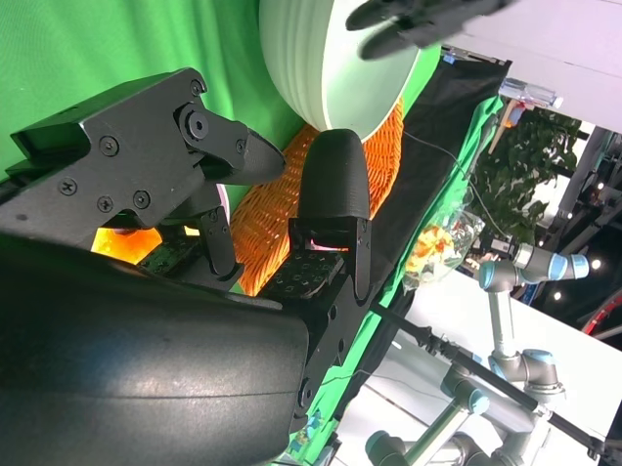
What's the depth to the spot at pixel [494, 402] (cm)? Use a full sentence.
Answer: The spot at pixel [494, 402] appears at a camera distance of 136.0 cm.
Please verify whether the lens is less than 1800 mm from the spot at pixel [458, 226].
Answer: yes
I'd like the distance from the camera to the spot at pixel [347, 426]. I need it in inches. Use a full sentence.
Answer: Looking through the camera, the spot at pixel [347, 426] is about 62.2 in away.
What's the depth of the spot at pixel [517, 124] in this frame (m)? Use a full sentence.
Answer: In this image, the depth of the spot at pixel [517, 124] is roughly 3.260 m.
